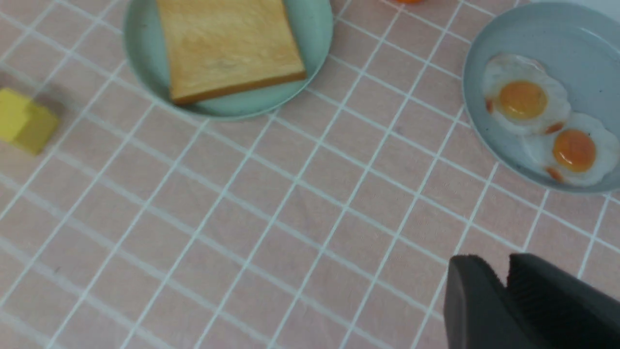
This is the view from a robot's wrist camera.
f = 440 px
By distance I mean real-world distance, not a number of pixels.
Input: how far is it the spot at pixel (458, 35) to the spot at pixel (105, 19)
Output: 34.7cm
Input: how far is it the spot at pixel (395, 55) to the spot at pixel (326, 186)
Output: 15.1cm
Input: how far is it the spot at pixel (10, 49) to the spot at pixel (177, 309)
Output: 30.0cm
